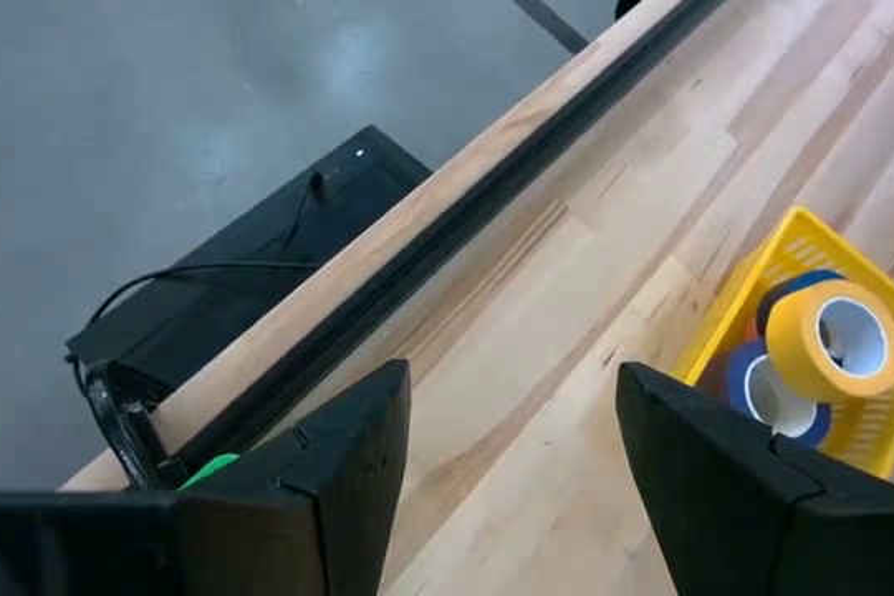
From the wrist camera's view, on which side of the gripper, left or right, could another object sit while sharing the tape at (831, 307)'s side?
right
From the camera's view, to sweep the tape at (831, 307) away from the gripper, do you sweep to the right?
yes
